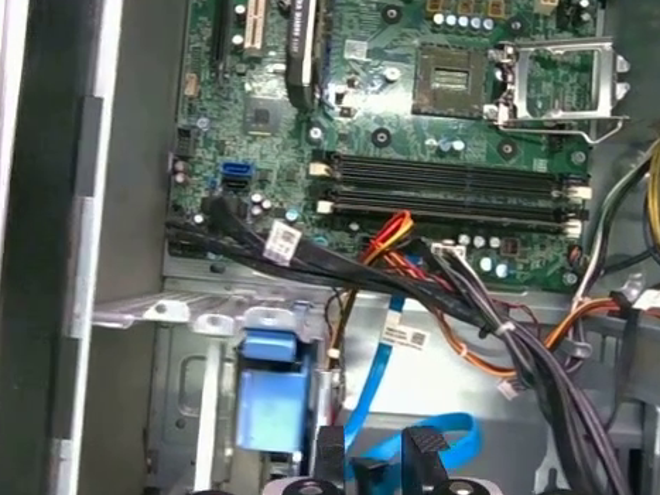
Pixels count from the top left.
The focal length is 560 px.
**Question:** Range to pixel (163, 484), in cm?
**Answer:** Around 33.7 cm.

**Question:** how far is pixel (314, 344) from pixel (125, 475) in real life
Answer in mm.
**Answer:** Around 159 mm.

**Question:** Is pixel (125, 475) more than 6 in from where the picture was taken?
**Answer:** Yep.

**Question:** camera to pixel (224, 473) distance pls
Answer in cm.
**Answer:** Around 19.2 cm.

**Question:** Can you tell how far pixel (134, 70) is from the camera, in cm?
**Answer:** Around 24.5 cm.

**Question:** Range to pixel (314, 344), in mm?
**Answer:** Around 199 mm.

